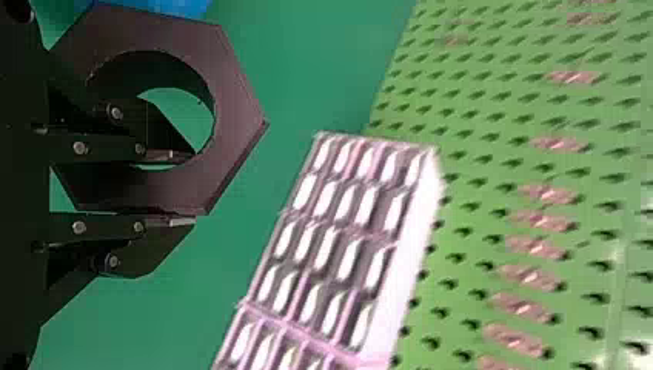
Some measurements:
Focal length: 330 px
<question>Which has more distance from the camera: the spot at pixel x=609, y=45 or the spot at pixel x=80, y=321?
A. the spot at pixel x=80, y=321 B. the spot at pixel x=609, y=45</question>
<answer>B</answer>
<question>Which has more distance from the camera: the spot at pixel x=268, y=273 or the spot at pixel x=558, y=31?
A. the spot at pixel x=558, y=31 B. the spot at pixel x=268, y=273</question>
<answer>A</answer>
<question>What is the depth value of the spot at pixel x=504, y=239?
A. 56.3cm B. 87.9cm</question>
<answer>A</answer>
